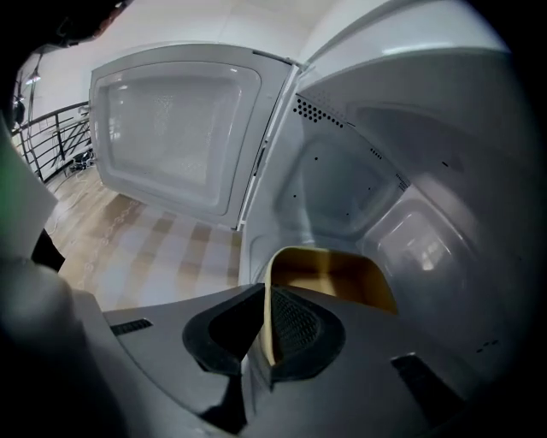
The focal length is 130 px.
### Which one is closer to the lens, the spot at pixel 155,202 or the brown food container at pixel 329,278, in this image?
brown food container at pixel 329,278

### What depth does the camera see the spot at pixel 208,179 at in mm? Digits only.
174

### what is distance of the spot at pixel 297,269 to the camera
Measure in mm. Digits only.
142

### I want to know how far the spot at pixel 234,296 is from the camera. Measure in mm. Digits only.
84

